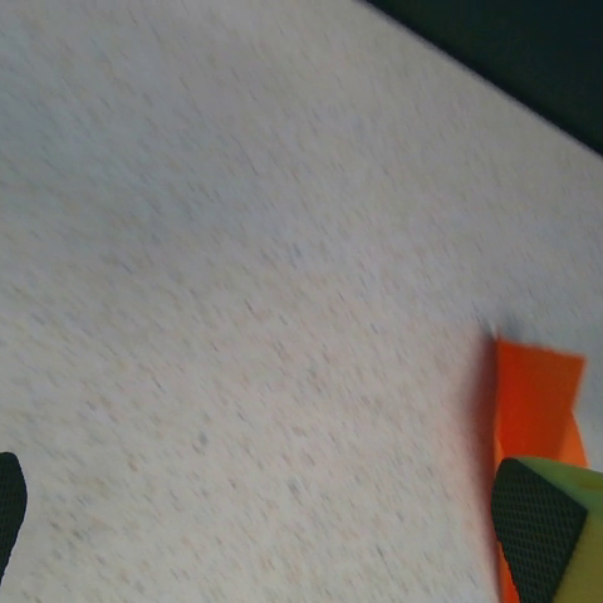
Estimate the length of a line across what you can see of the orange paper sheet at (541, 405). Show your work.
Physical size ≈ 5.5 cm
Edges: (496, 405), (573, 405)
Size in the image = 573 − 496 = 77 px
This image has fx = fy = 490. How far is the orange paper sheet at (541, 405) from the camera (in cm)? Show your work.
Distance = focal length × physical size / size in the image = 490 × 5.5 / 77 = 35.0 cm
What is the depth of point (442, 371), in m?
0.367
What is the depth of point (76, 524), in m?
0.237
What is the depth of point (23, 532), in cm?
22.7
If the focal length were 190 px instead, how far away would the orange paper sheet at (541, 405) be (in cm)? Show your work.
Distance = focal length × physical size / size in the image = 190 × 5.5 / 77 = 13.6 cm
